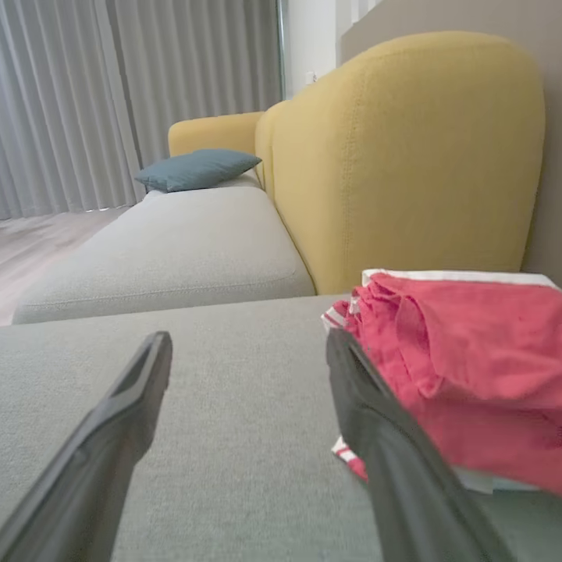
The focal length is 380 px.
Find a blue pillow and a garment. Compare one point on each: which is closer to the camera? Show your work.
Blue pillow: at (196, 170), depth ~ 168.9 cm
Garment: at (528, 396), depth ~ 18.1 cm
Compare the depths: 18.1 < 168.9
Closer: garment
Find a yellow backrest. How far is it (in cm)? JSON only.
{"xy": [410, 135], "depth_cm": 51.2}
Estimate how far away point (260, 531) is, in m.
0.206
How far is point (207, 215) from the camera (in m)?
1.054
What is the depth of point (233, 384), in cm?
31.4
